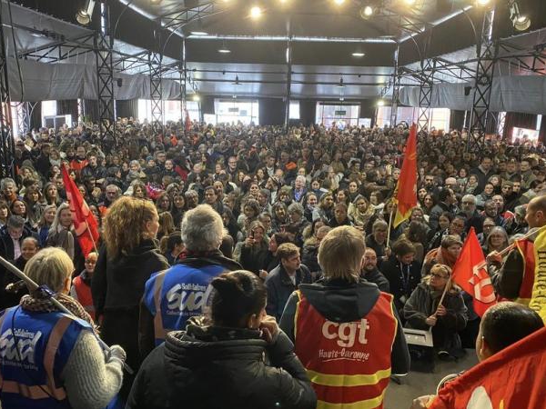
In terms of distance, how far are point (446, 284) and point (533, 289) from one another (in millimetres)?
999

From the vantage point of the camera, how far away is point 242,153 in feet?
42.5

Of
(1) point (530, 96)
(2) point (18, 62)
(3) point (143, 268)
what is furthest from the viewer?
(1) point (530, 96)

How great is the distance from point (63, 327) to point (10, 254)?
3.63 m

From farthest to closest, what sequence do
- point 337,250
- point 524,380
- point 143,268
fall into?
point 143,268, point 337,250, point 524,380

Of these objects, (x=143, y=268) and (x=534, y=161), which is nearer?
(x=143, y=268)

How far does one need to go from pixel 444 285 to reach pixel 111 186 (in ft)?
17.1

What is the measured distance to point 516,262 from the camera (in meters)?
3.38

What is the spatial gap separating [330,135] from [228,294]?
18947 mm

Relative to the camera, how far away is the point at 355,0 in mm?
23342

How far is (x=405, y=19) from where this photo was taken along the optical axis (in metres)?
24.5

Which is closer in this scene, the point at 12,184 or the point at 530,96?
the point at 12,184

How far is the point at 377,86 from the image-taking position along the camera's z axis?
3014 cm

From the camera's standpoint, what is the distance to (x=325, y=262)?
2147 millimetres

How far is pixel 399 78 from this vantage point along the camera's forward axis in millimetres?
26302

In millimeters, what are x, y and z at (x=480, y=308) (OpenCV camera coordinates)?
(1753, 879, 3955)

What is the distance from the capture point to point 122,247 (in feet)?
9.14

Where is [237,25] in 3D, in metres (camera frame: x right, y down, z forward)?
(-2.21, -11.00, 28.57)

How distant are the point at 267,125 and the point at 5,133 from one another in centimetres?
2259

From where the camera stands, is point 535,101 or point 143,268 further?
point 535,101

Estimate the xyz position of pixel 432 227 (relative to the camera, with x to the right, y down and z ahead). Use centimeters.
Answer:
(236, 34, 692)

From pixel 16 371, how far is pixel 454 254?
4.11m

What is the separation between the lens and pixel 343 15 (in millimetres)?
28252
